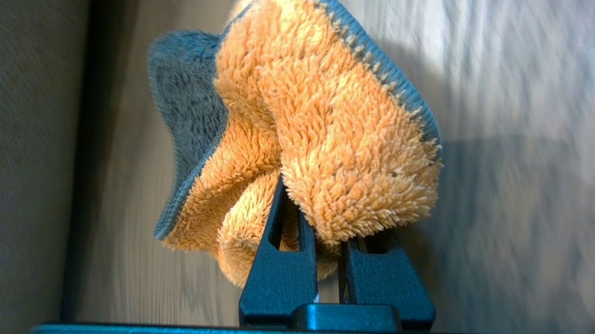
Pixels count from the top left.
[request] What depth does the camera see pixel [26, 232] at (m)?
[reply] Roughly 0.259 meters.
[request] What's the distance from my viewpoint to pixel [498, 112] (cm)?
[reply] Roughly 10.4 centimeters.
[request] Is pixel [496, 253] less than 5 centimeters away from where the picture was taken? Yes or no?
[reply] No.
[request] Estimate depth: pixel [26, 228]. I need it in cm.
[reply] Roughly 25.8 centimeters.
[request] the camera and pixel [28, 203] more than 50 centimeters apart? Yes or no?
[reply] No.
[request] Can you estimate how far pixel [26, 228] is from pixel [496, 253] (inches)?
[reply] Roughly 13.3 inches.
